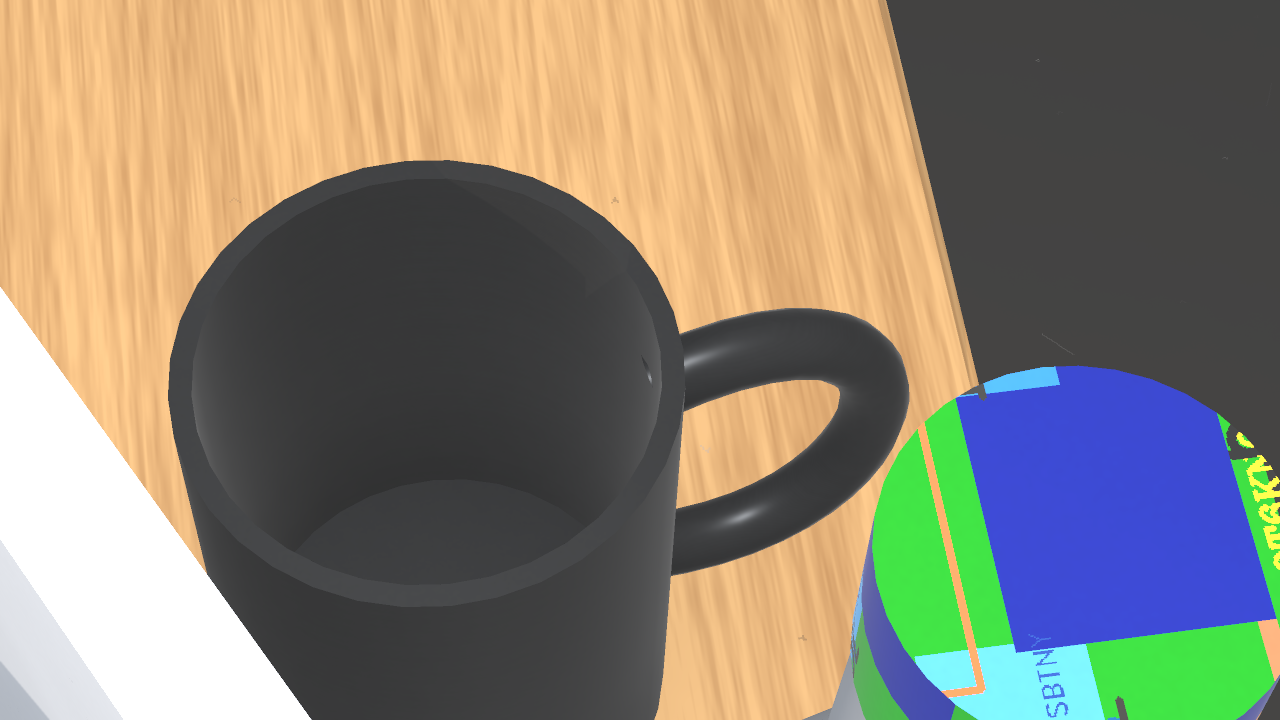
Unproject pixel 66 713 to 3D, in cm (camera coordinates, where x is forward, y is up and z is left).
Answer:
(29.6, -3.7, 6.0)

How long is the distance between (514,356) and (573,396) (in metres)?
0.01

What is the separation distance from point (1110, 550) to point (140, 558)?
10.2cm

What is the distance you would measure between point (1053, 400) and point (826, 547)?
0.831ft

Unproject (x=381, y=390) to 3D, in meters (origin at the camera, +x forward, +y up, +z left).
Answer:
(0.424, -0.005, 0.039)

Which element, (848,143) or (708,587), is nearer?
(708,587)

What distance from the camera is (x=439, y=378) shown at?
42.5 centimetres

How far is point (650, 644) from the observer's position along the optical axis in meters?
0.40

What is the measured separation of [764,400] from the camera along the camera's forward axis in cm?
46.6

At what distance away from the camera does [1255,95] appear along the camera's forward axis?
134.0cm

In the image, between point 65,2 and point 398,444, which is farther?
point 65,2

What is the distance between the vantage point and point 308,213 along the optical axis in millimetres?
377

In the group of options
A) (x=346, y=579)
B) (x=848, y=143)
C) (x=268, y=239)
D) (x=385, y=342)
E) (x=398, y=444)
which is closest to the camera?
(x=346, y=579)

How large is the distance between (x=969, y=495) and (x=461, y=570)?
0.834 feet

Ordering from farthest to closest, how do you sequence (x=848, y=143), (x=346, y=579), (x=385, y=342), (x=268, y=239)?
1. (x=848, y=143)
2. (x=385, y=342)
3. (x=268, y=239)
4. (x=346, y=579)

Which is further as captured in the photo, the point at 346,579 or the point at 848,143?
the point at 848,143

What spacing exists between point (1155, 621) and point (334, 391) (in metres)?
0.24

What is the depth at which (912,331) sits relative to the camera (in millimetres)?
473

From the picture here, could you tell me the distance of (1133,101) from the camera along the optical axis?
1.34 m

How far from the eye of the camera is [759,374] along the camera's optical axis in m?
0.38

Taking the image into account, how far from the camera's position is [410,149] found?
48.9 cm

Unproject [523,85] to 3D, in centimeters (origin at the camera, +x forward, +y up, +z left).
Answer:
(49.7, 4.8, 2.0)

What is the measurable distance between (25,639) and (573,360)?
0.430 feet
